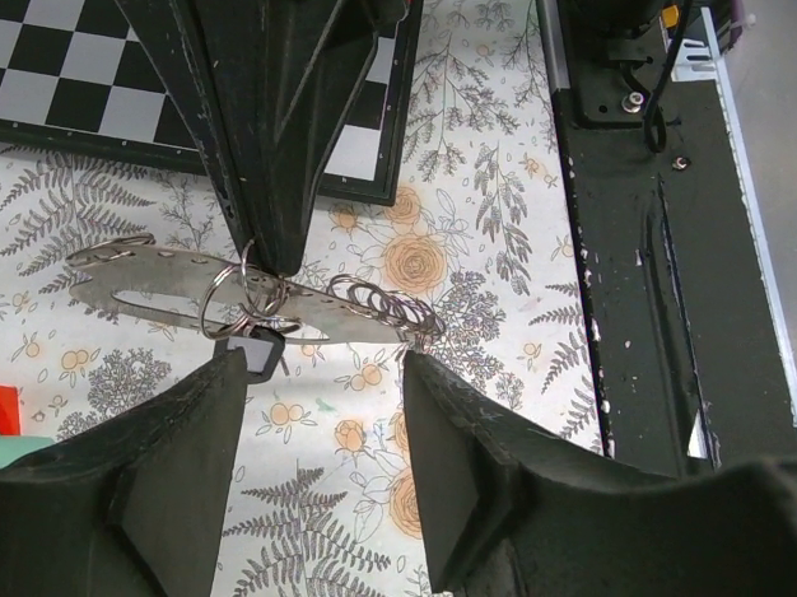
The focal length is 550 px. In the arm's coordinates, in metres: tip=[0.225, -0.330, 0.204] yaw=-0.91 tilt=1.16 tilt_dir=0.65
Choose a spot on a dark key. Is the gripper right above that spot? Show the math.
Dark key: at (260, 353)
Where the gripper would land: (315, 418)
Error right in the image ≈ -0.017 m
Error up in the image ≈ 0.006 m
Image right, in the arm's axes = (cos(yaw), sin(yaw)) = (cos(-0.91), sin(-0.91)) = (0.614, -0.790)
Image up, in the arm's axes = (-sin(yaw), cos(yaw)) = (0.790, 0.614)
Move = error right · image right + error up · image up = -0.017 · (0.614, -0.790) + 0.006 · (0.790, 0.614) = (-0.006, 0.017) m
Target = tip + move = (0.225, -0.330) + (-0.006, 0.017) = (0.219, -0.313) m
Distance to move = √((-0.006)² + 0.017²) = 0.018 m
Lined up (within 0.02 m)? 0.018 < 0.02, so yes
